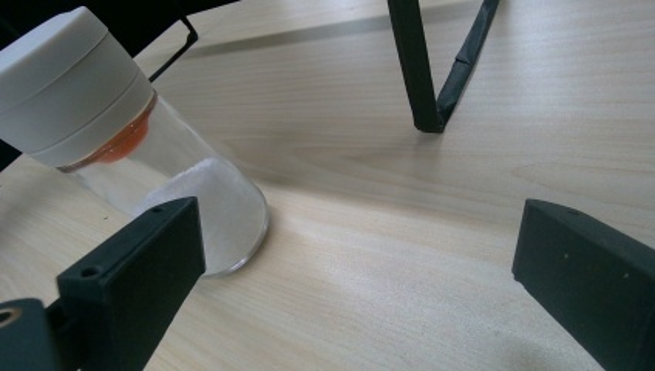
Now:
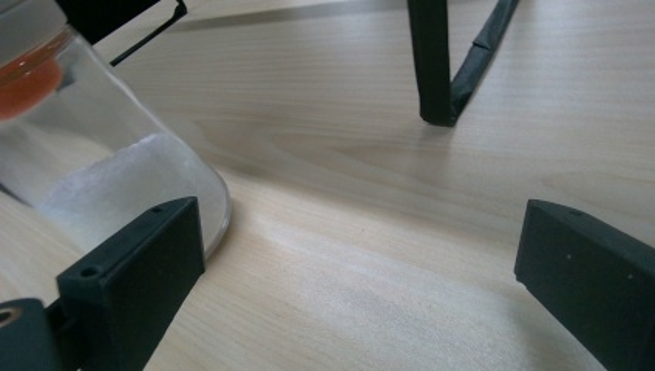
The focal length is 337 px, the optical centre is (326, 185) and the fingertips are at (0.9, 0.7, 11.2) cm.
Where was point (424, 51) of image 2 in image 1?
[410, 72]
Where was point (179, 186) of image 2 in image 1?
[233, 198]
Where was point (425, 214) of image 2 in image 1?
[423, 204]
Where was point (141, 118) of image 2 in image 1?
[199, 147]
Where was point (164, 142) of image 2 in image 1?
[219, 165]
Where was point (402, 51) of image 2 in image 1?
[396, 68]
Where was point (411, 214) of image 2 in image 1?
[413, 205]
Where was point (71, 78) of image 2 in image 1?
[158, 128]
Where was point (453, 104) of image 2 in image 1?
[440, 114]
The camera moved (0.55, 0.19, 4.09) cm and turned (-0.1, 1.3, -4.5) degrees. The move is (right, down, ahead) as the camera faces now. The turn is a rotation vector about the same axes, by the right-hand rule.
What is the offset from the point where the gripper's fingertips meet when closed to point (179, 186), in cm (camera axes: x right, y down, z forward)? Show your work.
Same point in image 1: (233, 198)
Lens distortion: small
Without the rotation = (233, 198) rotated by (0.1, -1.3, 4.5) degrees = (224, 190)
Disparity in x = 224 - 179 = 45 px
Pixels from centre = 224 - 326 = -102 px
Depth = (focal length × move right - pixels from centre × move ahead) / disparity = (337 × 0.55 - (-102) × 4.09) / 45 = (185.35 - (-417.18)) / 45 = 602.53 / 45 = 13.4 cm
Right of the camera = (x - centre x) × depth / focal length = (179 - 326) × 13.4 / 337 = -5.8 cm
Down from the camera = (y - centre y) × depth / focal length = (186 - 185) × 13.4 / 337 = 0.0 cm
From the fingertips = (right, down, depth) - fingertips = (-5.8, 0.0, 13.4) - (0.9, 0.7, 11.2) = (-6.7, -0.7, 2.2) cm
Would closing now pinch that exact spot? no
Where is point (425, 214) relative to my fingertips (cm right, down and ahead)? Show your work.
Same point in image 1: (423, 204)
Lens distortion: small
Without the rotation = (423, 204) rotated by (0.1, -1.3, 4.5) degrees = (413, 211)
Disparity in x = 413 - 425 = -12 px
Pixels from centre = 413 - 326 = 87 px
Depth = (focal length × move right - pixels from centre × move ahead) / disparity = (337 × 0.55 - 87 × 4.09) / (-12) = (185.35 - 355.83) / (-12) = -170.48 / (-12) = 14.2 cm
Right of the camera = (x - centre x) × depth / focal length = (425 - 326) × 14.2 / 337 = 4.2 cm
Down from the camera = (y - centre y) × depth / focal length = (214 - 185) × 14.2 / 337 = 1.2 cm
From the fingertips = (right, down, depth) - fingertips = (4.2, 1.2, 14.2) - (0.9, 0.7, 11.2) = (3.3, 0.5, 3.0) cm
Would closing now pinch that exact spot? no
